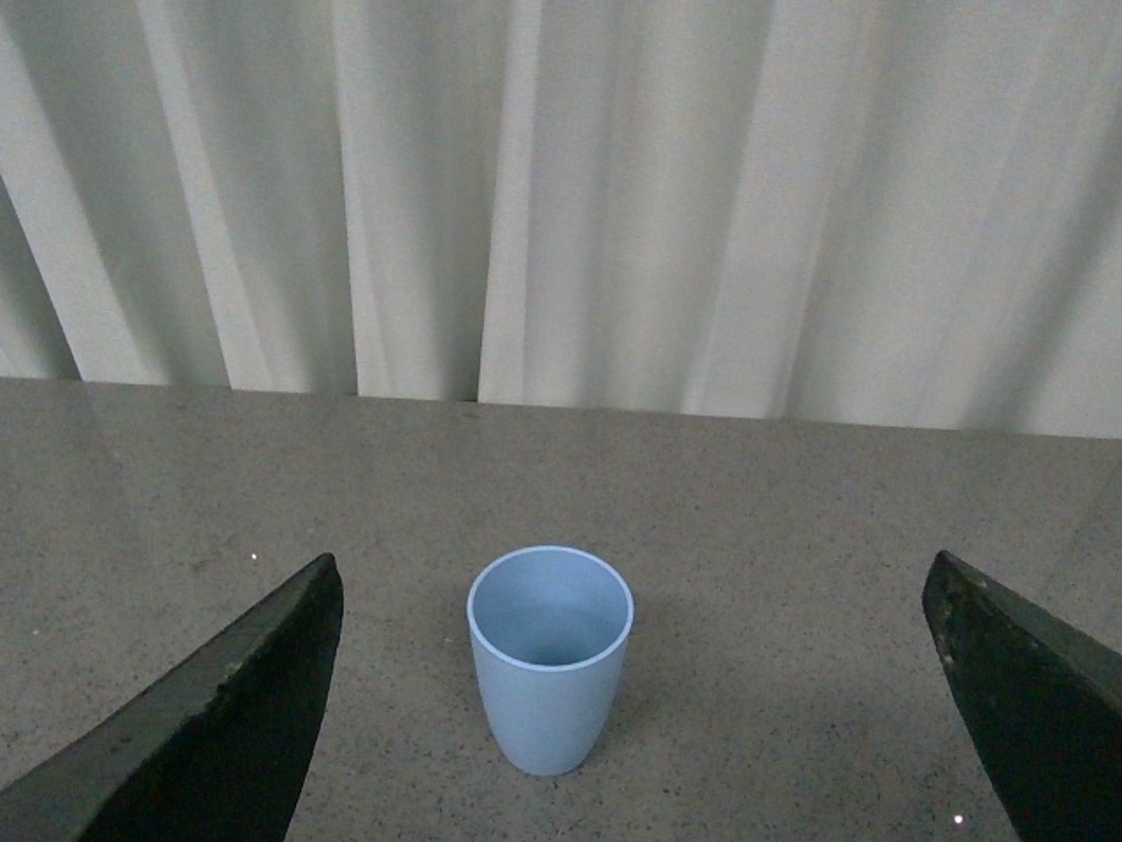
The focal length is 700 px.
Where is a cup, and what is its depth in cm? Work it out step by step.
Pixel: (551, 613)
Edges: (540, 546), (574, 767)
Size in the image = √((574 - 540)² + (767 - 546)²) = 224 px
True size ≈ 11.6 cm
Distance = focal length · true size / size in the image = 700 · 11.6 / 224 = 36.2 cm
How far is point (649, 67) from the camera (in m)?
0.555
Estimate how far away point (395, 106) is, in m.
0.555
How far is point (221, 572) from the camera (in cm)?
49.2
